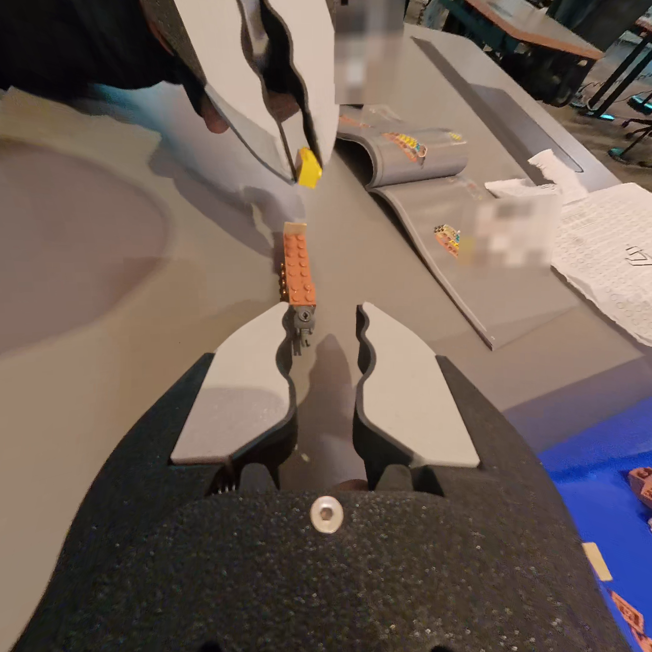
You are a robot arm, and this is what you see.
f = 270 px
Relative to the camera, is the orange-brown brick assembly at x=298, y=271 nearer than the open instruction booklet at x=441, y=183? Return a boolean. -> True
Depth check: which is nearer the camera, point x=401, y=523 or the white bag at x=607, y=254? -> Should be point x=401, y=523.
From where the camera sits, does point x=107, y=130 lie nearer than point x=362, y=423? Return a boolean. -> False
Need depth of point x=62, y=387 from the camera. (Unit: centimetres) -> I'd say 14.3 centimeters.
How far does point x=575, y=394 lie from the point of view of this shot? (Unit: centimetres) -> The camera is 20.8 centimeters from point x=575, y=394.
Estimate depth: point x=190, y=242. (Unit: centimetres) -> Depth: 20.4 centimeters.
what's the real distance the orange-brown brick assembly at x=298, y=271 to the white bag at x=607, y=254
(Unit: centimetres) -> About 31.5 centimeters apart.
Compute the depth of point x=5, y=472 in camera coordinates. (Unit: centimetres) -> Its depth is about 12.3 centimeters.
